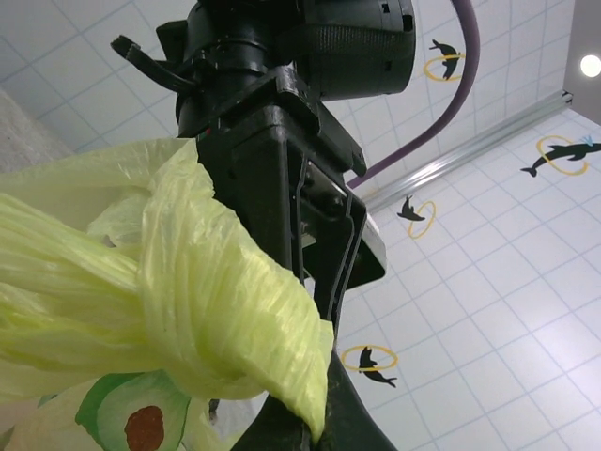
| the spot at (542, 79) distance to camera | 32.7 inches |
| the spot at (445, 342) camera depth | 26.5 inches |
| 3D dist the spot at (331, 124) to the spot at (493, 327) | 25.5 inches |
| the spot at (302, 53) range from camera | 7.2 inches |
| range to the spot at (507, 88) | 32.3 inches |
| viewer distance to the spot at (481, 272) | 28.5 inches |
